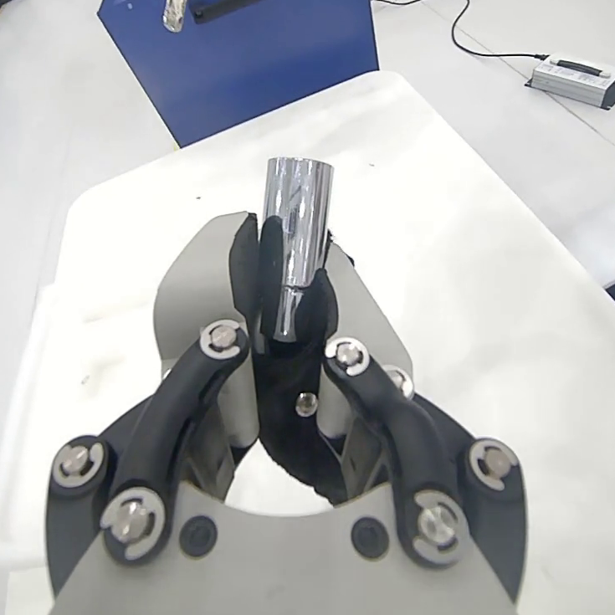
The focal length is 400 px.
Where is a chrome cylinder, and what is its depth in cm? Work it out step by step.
Location: (299, 184)
Opposite edges: (287, 341), (300, 158)
Size in the image = √((300 − 287)² + (341 − 158)²) = 183 px
Real size ≈ 5.2 cm
Distance from the camera = focal length × real size / size in the image = 400 × 5.2 / 183 = 11.4 cm
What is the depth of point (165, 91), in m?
0.685
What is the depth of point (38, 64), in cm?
306.5
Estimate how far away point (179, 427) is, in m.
0.073
